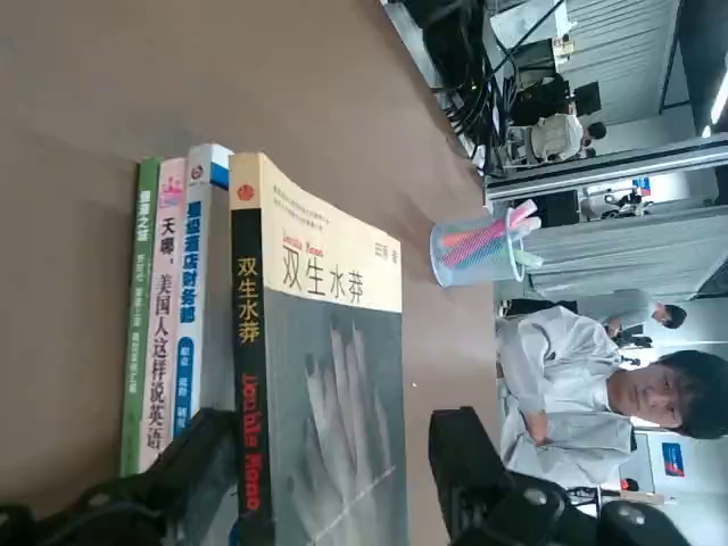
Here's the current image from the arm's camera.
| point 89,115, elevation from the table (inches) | 0.0 |
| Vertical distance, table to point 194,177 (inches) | 1.5 |
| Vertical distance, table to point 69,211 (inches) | 0.0 |
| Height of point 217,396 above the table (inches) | 1.8 |
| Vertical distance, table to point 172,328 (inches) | 1.1 |
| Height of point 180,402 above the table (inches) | 1.4 |
